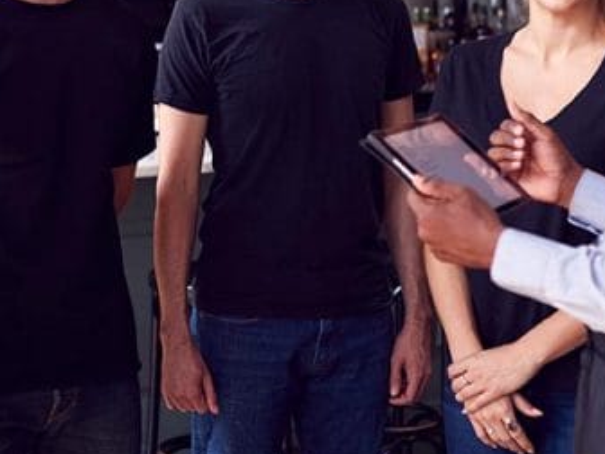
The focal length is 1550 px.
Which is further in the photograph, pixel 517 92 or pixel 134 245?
pixel 134 245

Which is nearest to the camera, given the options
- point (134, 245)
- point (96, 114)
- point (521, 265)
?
point (521, 265)

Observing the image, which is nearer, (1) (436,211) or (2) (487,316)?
(1) (436,211)

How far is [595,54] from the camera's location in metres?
2.49

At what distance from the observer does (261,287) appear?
2.68 metres

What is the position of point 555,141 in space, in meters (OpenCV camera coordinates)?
(0.33, -0.11, 2.04)

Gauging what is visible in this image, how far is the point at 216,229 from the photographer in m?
2.72

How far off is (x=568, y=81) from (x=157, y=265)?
79cm

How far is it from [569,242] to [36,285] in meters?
0.83

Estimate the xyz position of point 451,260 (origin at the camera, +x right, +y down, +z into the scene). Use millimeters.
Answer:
(169, 38, 1785)

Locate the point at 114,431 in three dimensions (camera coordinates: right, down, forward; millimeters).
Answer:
(-300, 325, 2469)

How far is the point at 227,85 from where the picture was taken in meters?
2.67

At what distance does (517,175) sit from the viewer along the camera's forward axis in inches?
80.7

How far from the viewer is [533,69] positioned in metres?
2.51

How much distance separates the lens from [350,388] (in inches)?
108

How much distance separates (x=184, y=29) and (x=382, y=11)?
38cm

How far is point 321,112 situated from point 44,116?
53cm

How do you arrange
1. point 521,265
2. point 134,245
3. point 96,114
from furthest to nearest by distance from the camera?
point 134,245 → point 96,114 → point 521,265

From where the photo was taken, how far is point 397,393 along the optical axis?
9.26 feet

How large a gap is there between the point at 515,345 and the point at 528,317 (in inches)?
2.1

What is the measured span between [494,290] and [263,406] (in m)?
0.48

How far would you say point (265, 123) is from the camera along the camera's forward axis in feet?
8.72
